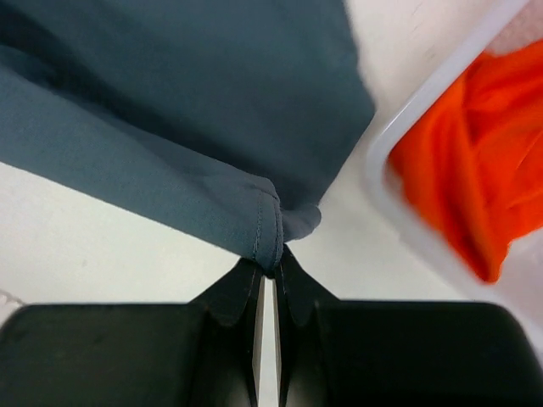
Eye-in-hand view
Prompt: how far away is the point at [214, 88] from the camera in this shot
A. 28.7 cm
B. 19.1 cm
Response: A

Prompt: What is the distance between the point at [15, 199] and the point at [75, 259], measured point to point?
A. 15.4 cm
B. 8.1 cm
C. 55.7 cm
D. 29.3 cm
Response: B

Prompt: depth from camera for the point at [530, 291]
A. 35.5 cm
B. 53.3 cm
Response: A

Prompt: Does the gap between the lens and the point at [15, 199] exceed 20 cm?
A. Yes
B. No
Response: A

